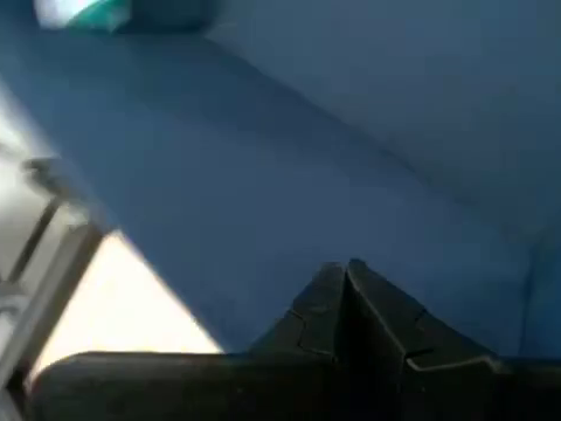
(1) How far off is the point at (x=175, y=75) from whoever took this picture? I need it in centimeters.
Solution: 19 centimeters.
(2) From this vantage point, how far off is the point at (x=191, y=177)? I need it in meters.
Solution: 0.13 meters.
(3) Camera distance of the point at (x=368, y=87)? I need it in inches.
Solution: 8 inches.
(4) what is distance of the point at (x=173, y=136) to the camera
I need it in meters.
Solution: 0.15 meters.
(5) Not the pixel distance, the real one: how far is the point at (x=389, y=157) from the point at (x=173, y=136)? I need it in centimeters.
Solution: 10 centimeters.
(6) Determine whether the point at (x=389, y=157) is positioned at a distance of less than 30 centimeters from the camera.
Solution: Yes.
